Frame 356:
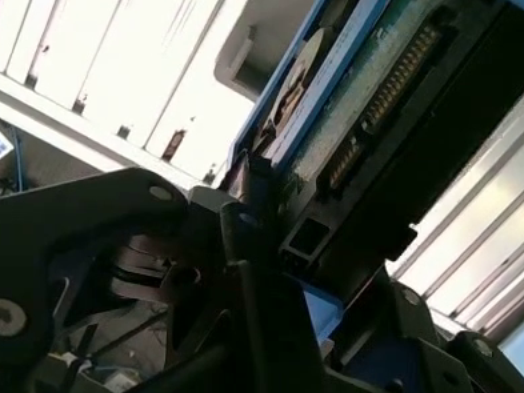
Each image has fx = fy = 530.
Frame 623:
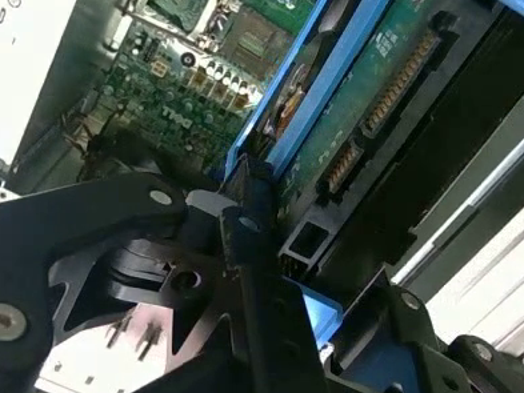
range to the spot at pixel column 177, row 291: 110 millimeters
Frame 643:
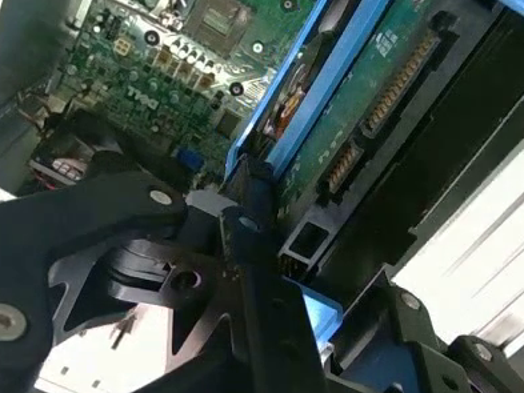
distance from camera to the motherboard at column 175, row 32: 409 millimeters
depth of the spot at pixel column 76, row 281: 94 millimeters
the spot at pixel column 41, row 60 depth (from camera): 385 millimeters
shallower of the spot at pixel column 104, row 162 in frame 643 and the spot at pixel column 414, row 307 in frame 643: The spot at pixel column 414, row 307 in frame 643
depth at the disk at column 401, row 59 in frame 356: 104 millimeters
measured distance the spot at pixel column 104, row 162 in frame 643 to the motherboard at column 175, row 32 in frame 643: 121 millimeters
